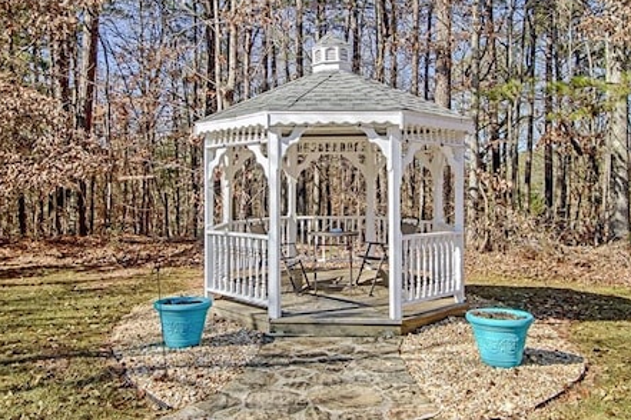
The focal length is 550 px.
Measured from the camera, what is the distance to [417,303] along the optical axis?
6.90 m

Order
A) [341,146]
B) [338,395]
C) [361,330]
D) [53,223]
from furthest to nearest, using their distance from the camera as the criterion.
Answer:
[53,223]
[341,146]
[361,330]
[338,395]

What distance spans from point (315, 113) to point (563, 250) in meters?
8.22

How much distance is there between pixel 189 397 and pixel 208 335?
182cm

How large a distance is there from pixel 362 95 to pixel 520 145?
567 inches

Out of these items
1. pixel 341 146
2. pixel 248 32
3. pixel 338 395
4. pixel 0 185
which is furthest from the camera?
pixel 248 32

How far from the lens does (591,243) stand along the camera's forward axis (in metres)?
14.0

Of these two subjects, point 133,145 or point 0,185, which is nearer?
point 0,185

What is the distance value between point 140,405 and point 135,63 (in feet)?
43.0

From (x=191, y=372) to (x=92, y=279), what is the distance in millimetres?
5942

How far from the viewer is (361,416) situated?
14.1 feet

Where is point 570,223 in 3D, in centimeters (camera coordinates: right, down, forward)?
(668, 35, 1459)

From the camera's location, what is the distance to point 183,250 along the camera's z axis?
13561 millimetres

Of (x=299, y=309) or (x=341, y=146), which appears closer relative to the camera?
(x=299, y=309)

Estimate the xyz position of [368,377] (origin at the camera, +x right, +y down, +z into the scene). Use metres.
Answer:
(0.48, 1.54, 5.11)

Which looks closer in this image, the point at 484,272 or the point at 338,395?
the point at 338,395

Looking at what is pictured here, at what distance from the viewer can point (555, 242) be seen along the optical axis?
1237 cm

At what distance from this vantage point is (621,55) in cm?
1226

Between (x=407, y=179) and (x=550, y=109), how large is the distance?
466cm

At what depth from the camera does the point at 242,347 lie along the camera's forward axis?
599 cm

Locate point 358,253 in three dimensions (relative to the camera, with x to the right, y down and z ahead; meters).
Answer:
(0.73, 0.74, 9.47)

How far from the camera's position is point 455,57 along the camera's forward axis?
56.0 ft

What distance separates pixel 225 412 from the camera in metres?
4.37
